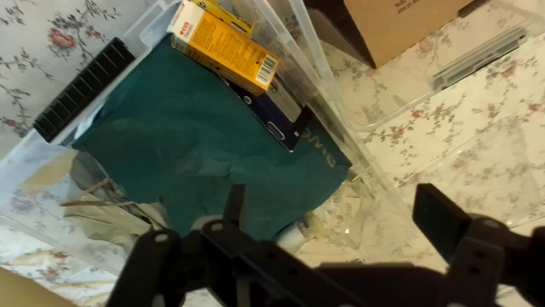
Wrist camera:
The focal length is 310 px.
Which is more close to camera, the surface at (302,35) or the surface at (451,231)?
Pretty sure it's the surface at (451,231).
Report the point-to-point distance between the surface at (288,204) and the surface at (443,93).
That's roughly 47.9 centimeters.
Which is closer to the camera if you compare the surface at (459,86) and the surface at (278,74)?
Going with the surface at (278,74).
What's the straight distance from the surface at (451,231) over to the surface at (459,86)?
Best guess: 69.5 centimeters.
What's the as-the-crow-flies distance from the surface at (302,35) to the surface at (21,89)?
Straight line: 47.0 centimeters.
